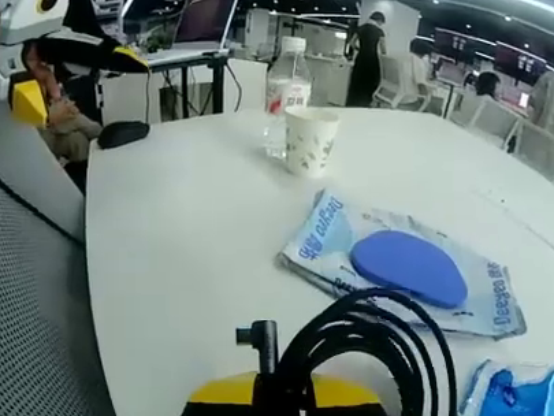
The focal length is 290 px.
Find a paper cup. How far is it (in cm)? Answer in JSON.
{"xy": [313, 127], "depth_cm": 31.7}
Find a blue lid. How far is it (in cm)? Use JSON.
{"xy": [396, 260], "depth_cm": 23.9}
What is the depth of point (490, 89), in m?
1.832
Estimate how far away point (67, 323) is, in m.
0.170
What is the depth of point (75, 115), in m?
1.067
